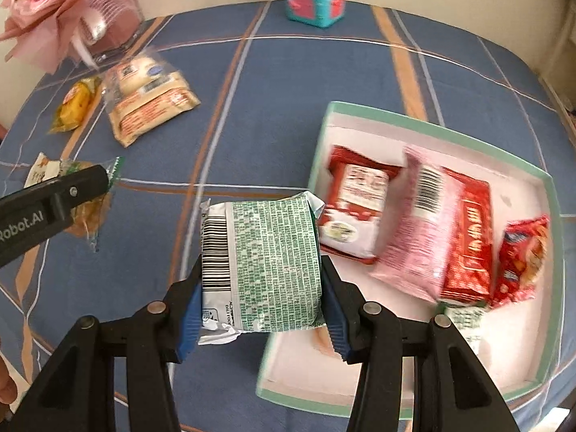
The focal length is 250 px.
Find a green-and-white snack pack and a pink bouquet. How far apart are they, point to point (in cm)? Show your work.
Green-and-white snack pack: at (260, 249), depth: about 10.2 cm
Pink bouquet: at (82, 16), depth: about 22.8 cm
Offset across the image: about 39.8 cm
Depth offset = 22.8 - 10.2 = 12.6 cm
Total distance = sqrt(offset across the image^2 + depth offset^2) = sqrt(39.8^2 + 12.6^2) = 41.7 cm
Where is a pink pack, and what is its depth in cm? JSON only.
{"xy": [412, 262], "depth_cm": 13.5}
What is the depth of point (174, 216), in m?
0.21
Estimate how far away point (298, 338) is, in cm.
15.4
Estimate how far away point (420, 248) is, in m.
0.13
